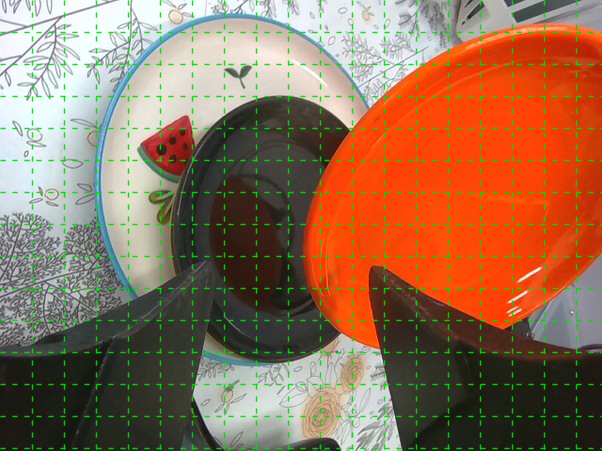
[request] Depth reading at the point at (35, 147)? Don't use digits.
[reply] Seventeen centimetres
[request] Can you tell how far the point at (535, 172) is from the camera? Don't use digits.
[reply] Sixteen centimetres
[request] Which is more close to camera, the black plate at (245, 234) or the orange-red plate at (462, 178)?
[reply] The orange-red plate
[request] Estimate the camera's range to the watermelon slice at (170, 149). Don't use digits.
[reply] Nineteen centimetres
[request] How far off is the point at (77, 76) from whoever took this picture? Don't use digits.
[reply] Eighteen centimetres
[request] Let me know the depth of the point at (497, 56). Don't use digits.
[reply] Twelve centimetres
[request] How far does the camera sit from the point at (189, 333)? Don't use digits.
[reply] Twelve centimetres
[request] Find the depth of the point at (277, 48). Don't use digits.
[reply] Twenty-three centimetres
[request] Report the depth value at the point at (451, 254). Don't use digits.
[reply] Seventeen centimetres
